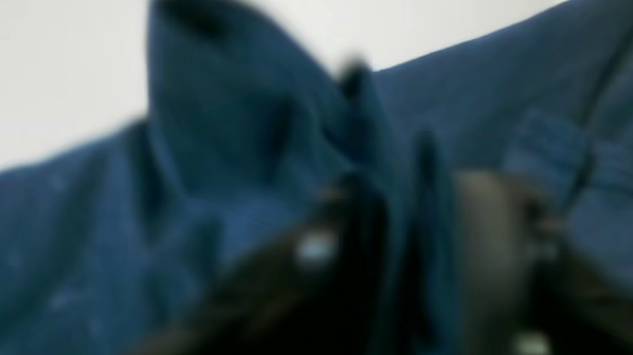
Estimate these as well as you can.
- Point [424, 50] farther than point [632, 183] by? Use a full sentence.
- Depth-wise, point [424, 50] exceeds point [632, 183] by 1.2 inches.
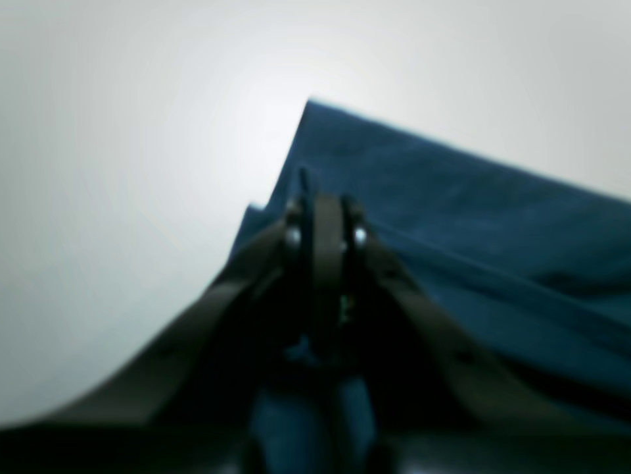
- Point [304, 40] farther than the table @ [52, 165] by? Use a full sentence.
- Depth-wise, point [304, 40] exceeds the table @ [52, 165] by 1.2 inches.
